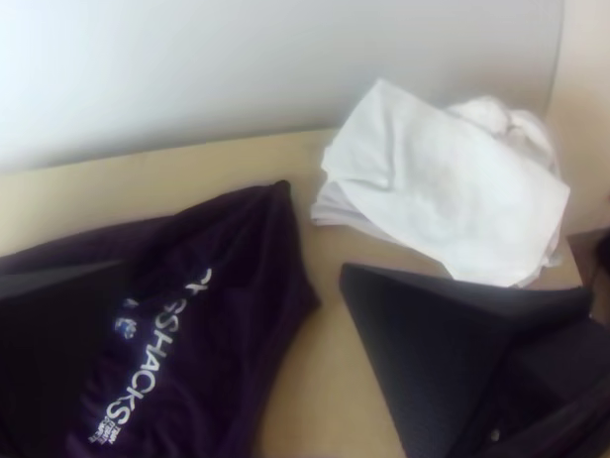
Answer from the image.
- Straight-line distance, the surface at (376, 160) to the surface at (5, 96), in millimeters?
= 985
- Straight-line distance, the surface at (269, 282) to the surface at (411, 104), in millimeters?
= 260
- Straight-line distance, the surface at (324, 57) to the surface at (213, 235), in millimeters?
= 421
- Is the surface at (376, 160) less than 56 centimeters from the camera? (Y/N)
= Y.
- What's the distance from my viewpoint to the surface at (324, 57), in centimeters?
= 59.1
